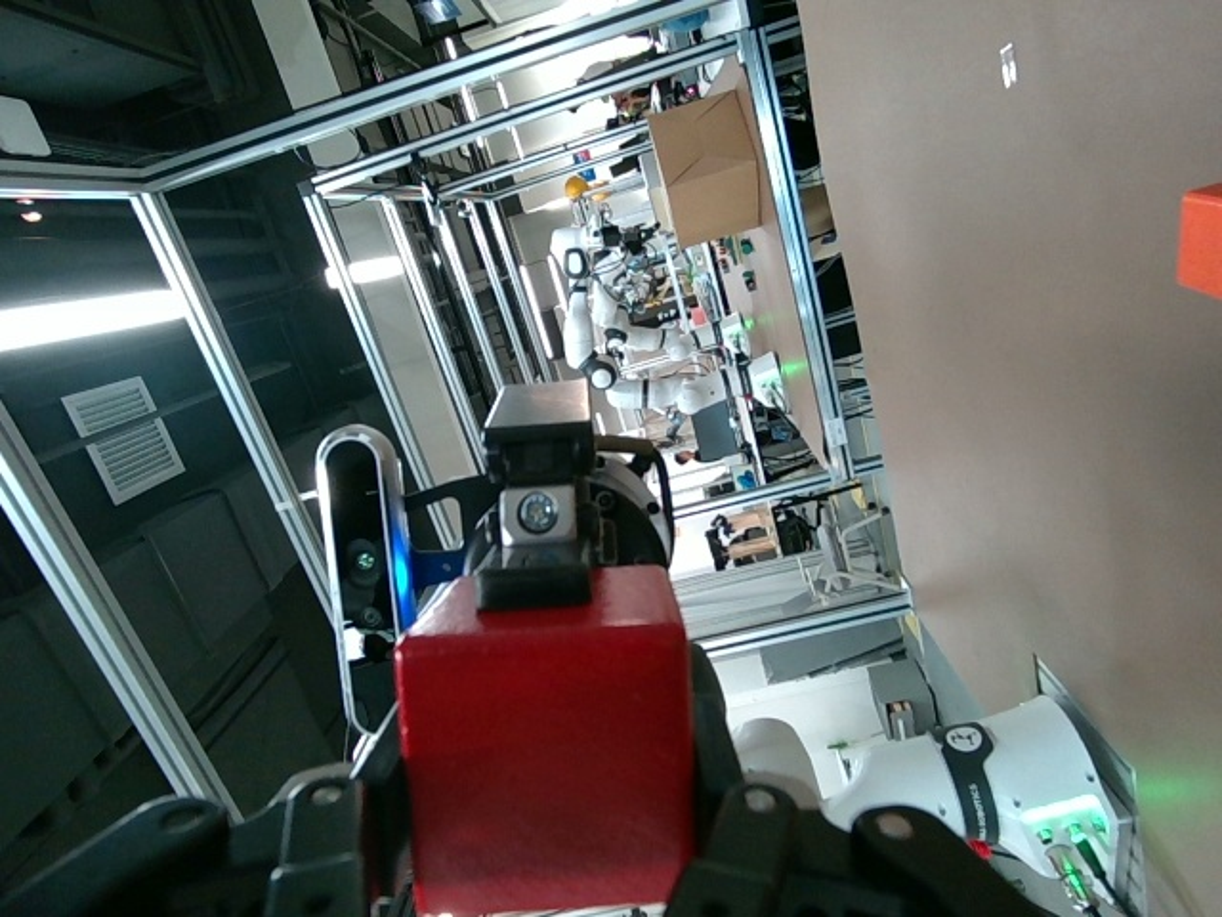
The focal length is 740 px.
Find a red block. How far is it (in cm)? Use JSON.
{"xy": [545, 721], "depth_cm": 12.6}
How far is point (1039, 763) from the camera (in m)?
0.769
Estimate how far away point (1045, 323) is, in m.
0.646
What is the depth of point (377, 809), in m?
0.123
